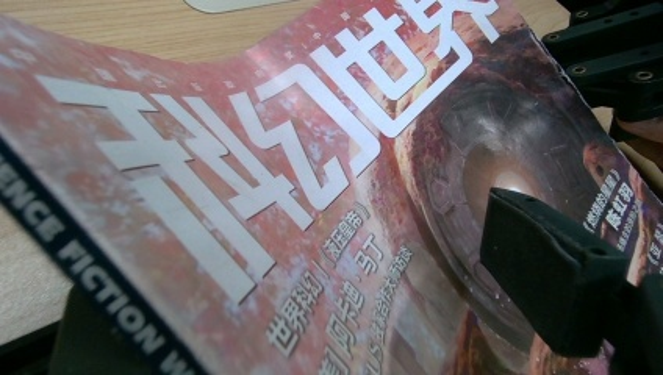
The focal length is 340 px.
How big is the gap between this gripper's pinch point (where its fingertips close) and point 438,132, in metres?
0.040

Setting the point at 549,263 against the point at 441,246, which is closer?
the point at 549,263

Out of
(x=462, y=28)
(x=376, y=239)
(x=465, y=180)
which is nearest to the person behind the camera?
(x=376, y=239)

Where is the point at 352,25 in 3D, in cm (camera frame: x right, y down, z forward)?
(0.8, -5.9, 12.2)

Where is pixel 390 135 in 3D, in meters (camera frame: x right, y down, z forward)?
(0.019, -0.018, 0.113)

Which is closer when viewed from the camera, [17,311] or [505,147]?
[17,311]

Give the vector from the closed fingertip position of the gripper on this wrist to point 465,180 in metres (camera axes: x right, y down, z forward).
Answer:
(0.036, -0.010, 0.003)

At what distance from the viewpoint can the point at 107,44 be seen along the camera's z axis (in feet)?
0.401

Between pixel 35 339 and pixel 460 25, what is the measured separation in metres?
0.166

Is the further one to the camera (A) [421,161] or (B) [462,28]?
(B) [462,28]

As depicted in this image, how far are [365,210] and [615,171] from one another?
0.353 ft

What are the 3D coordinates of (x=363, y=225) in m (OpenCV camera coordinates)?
(0.009, 0.011, 0.095)

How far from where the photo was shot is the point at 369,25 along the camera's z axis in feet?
0.407

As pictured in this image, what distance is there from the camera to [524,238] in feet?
0.248

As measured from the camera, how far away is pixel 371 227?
0.097m

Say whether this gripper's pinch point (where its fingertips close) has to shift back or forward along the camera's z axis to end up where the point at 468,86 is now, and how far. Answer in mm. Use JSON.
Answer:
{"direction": "forward", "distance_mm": 21}

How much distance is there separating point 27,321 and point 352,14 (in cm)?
13.0

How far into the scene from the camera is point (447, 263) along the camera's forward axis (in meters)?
0.102

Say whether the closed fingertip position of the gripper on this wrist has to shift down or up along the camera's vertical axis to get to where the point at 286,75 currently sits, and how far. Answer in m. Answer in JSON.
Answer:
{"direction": "up", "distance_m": 0.044}

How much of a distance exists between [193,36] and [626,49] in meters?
0.203

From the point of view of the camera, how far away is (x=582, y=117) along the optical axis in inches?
5.27

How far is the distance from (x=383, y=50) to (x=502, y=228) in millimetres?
75

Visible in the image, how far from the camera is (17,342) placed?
0.073m

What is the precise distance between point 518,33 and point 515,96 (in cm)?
2.8

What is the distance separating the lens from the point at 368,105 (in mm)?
114

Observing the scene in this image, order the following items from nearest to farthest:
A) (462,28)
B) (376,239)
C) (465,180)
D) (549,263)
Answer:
1. (549,263)
2. (376,239)
3. (465,180)
4. (462,28)

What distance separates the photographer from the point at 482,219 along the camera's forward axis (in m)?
0.111
